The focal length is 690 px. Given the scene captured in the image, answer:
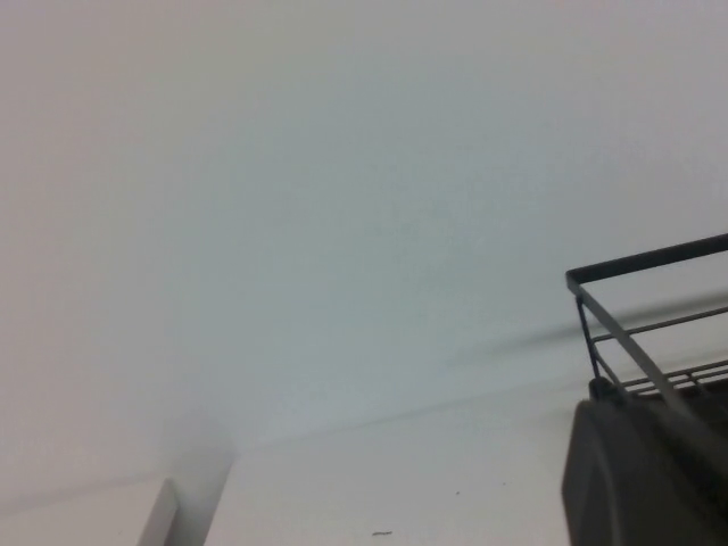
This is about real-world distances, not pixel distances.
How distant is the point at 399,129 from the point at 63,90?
0.827 ft

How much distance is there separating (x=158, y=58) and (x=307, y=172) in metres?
0.135

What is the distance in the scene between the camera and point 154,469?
0.638 metres

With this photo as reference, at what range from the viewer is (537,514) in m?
0.464

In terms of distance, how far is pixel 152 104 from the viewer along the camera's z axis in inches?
20.51

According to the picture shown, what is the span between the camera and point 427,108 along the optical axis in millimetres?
522

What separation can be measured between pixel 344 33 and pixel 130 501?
0.433 metres

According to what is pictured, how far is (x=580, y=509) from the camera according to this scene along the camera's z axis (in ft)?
0.347

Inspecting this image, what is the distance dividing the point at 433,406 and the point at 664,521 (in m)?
0.547

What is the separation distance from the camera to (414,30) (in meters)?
0.501

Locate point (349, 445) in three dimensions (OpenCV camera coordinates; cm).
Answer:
(-0.9, 13.6, 59.9)

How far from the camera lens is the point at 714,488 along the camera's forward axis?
0.283 ft

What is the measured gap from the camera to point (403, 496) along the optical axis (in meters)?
0.515

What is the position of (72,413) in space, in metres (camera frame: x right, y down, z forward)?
(-0.255, 0.111, 0.617)

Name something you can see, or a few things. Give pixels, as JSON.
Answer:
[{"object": "rack", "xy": [604, 340]}]
